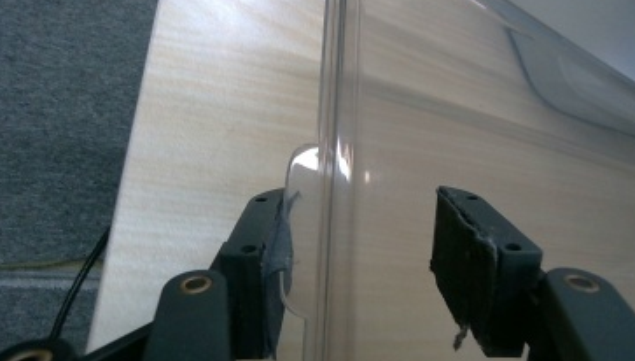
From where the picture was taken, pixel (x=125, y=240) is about 11.5 cm away.
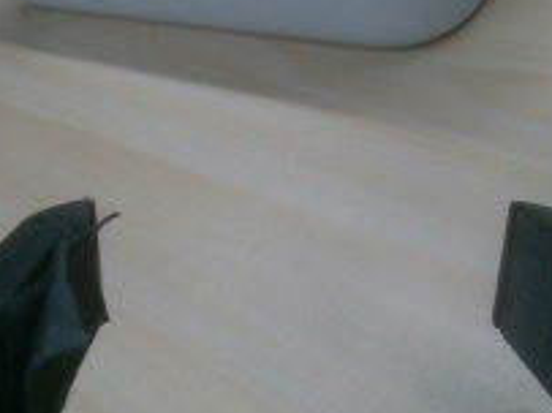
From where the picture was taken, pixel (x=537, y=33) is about 19.8 cm away.
